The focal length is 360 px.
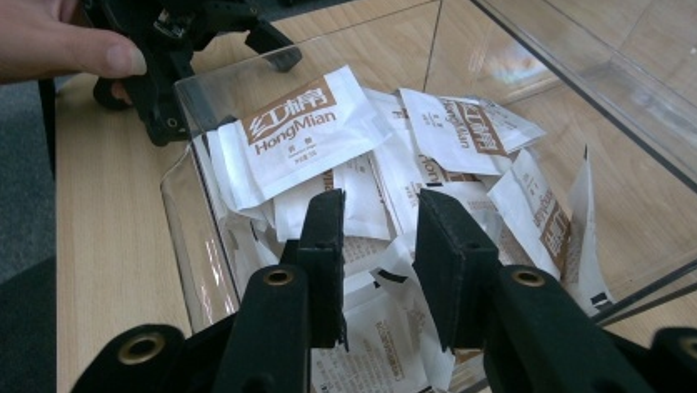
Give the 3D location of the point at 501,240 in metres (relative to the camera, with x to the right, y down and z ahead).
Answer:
(0.061, 0.018, 0.144)

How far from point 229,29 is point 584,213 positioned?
24.8 cm

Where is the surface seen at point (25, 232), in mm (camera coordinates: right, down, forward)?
(-784, 87, 876)

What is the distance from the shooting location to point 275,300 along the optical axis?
0.064 m

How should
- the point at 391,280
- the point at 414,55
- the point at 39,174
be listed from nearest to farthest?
the point at 391,280 → the point at 414,55 → the point at 39,174

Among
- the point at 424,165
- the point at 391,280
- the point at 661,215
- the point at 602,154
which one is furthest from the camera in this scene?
the point at 602,154

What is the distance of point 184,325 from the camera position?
0.191 metres

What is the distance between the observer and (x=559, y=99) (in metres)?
0.274

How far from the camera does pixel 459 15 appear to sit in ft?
0.588

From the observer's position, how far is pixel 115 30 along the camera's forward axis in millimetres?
190

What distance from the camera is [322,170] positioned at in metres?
0.143

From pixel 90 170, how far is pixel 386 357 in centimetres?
23.5

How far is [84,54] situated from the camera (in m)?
0.184

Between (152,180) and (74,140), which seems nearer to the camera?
(152,180)

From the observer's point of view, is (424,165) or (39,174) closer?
(424,165)

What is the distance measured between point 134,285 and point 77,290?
0.105 feet

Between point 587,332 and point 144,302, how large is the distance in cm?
21.1

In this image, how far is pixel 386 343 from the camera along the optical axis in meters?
0.145

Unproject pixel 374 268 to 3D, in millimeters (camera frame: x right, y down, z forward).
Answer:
(10, 29, 144)

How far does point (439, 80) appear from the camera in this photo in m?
0.209

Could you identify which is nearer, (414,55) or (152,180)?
(414,55)

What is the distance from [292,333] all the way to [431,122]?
14.1cm

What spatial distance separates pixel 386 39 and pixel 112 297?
0.203 metres
